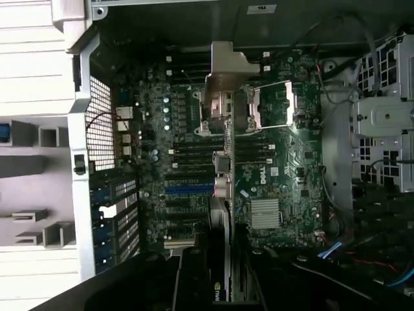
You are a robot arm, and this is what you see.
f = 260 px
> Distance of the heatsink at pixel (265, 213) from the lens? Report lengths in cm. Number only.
38.7
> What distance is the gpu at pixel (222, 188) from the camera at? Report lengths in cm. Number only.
15.4
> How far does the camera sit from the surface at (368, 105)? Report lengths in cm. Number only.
30.8
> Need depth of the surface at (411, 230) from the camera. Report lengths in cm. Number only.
31.2
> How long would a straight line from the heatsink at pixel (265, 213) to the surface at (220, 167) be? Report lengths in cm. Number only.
26.0
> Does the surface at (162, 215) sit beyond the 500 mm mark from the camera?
no
